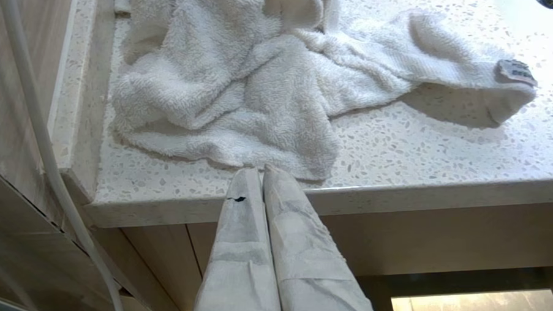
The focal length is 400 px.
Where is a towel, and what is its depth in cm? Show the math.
Pixel: (248, 68)
Edge pixels: (124, 54), (529, 101)
Apparent size = sqrt((529 - 124)^2 + (101 - 54)^2) = 408 px
Real size ≈ 26.8 cm
Depth = focal length * real size / apparent size = 400 * 26.8 / 408 = 26.3 cm
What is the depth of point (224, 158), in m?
0.25
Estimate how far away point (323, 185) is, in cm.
25.5
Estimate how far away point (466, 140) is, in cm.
27.1
